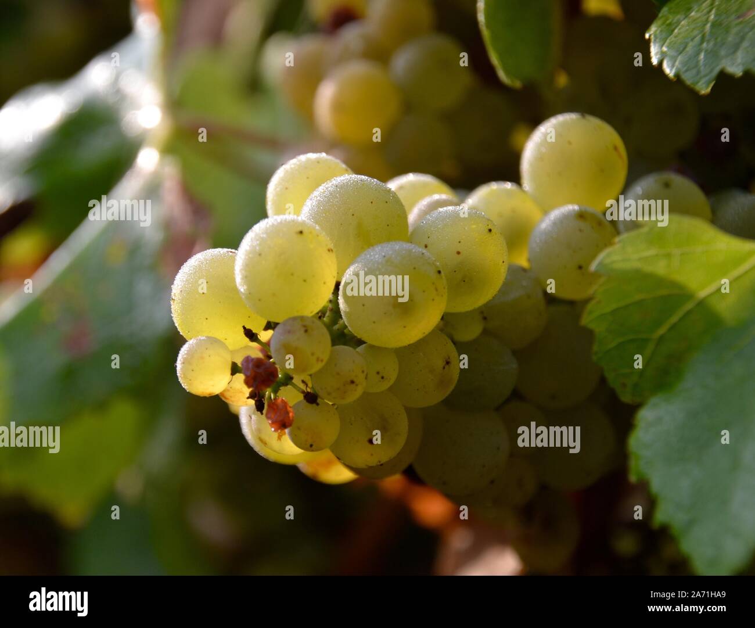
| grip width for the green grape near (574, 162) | 1.3 centimeters. |
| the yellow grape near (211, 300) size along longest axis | 1.3 centimeters. |
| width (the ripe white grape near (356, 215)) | 1.3 centimeters. |
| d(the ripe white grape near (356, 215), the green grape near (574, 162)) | 3.6 centimeters. |
